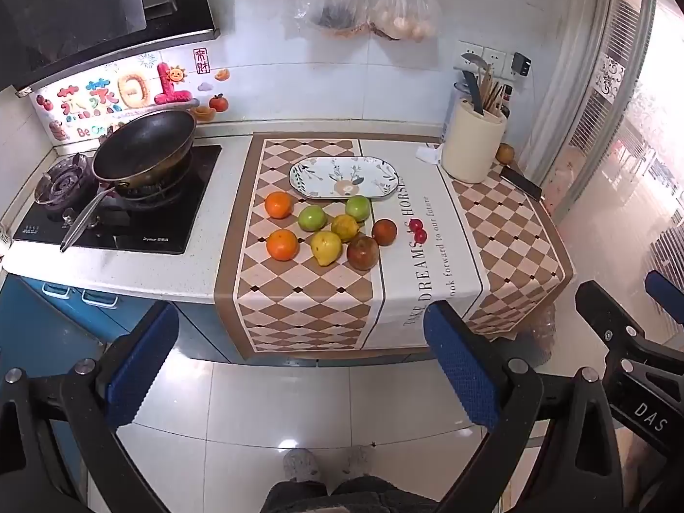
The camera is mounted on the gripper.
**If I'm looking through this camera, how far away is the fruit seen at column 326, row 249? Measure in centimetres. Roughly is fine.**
57

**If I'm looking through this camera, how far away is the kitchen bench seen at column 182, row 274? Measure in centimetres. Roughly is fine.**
59

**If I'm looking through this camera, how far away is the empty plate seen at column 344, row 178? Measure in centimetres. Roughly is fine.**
76

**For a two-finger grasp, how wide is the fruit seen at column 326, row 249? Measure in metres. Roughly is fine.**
0.06

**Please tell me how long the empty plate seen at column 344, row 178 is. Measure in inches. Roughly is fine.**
11

